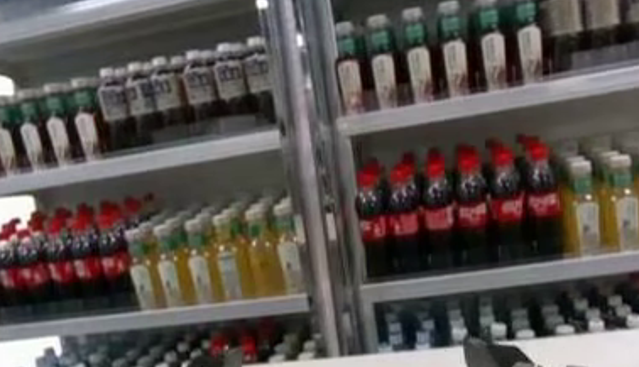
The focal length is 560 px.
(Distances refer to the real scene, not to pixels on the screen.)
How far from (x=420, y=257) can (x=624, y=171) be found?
1.433ft

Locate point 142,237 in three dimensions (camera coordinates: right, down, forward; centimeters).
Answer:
(-40.9, 12.8, 131.3)

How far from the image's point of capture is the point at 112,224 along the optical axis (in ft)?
4.398

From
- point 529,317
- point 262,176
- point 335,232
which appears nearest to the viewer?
point 335,232

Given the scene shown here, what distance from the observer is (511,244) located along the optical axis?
3.738 ft

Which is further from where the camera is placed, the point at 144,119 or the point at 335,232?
the point at 144,119

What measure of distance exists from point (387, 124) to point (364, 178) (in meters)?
0.125

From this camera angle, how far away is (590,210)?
109.2 centimetres

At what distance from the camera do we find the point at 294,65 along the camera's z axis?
1080 mm

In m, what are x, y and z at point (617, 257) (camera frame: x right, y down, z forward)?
(0.585, 0.146, 1.064)

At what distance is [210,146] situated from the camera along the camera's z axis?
122.1 cm

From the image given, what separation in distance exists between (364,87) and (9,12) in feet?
2.859

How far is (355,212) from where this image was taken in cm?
122.8

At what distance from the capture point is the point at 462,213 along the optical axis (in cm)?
114.7

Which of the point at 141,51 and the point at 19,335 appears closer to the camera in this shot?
the point at 19,335

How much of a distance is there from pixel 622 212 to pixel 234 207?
2.802 ft

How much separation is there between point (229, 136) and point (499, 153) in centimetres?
58.2

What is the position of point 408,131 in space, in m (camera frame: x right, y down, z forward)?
(0.227, -0.130, 1.438)

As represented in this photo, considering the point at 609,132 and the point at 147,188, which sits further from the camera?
the point at 147,188

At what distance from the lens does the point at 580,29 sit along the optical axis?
1104mm

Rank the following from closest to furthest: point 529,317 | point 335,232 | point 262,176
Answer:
point 335,232
point 529,317
point 262,176

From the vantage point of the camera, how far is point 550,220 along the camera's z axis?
111.8cm

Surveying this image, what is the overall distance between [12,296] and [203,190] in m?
0.543
